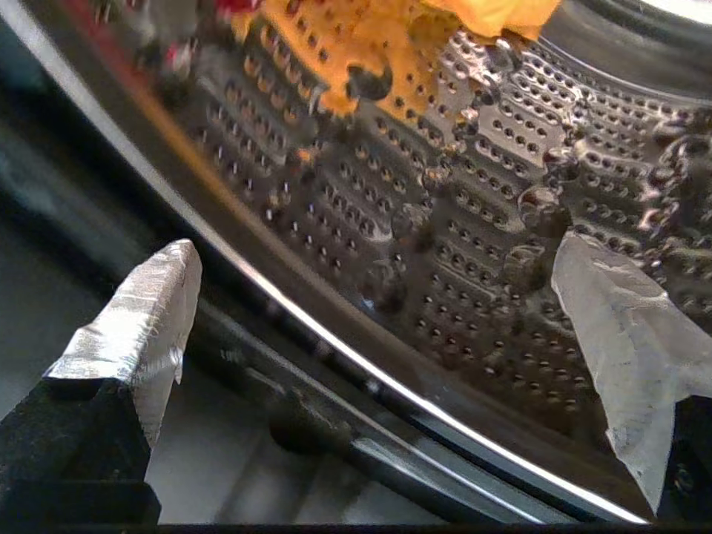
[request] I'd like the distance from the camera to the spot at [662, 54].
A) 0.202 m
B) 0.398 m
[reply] B
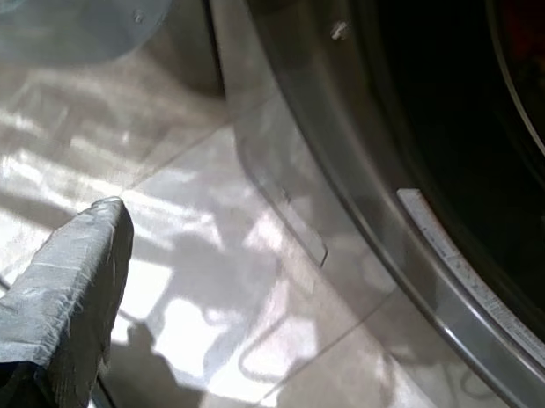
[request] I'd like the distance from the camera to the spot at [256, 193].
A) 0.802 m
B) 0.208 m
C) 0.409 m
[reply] A
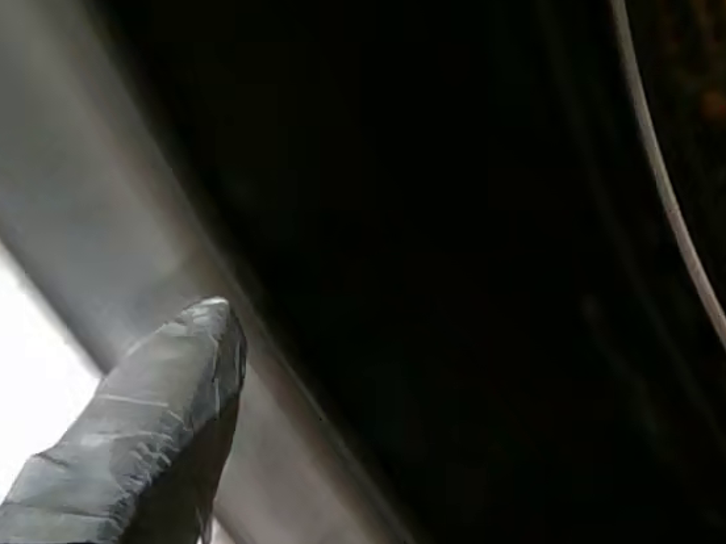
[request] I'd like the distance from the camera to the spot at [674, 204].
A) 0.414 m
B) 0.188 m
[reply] B
